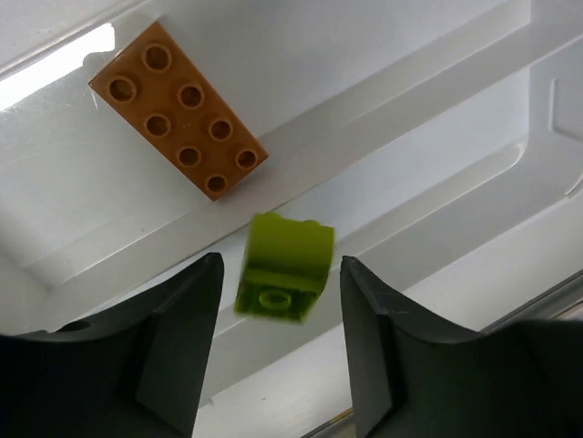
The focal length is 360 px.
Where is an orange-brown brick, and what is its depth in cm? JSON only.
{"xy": [179, 110], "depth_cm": 13.0}
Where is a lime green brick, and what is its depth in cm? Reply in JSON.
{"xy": [284, 266], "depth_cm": 13.6}
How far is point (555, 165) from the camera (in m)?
0.194
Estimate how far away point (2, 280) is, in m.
0.139
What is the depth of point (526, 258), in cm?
28.2
